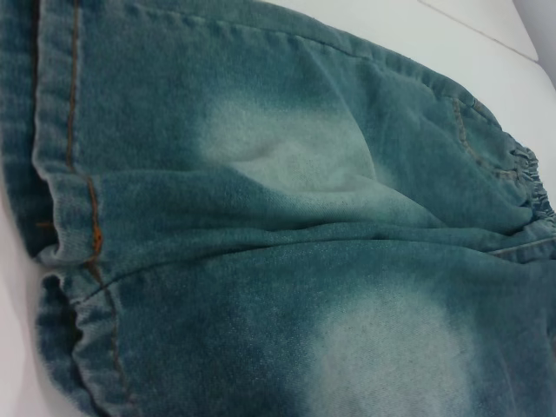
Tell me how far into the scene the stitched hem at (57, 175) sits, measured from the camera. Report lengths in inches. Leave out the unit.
8.0
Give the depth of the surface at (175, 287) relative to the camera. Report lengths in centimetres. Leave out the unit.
21.7
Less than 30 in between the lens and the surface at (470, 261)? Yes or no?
Yes
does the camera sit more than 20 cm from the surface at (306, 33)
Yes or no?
Yes
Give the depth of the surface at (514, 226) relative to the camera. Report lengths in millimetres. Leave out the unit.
446
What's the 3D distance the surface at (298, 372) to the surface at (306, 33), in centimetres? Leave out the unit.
22.9
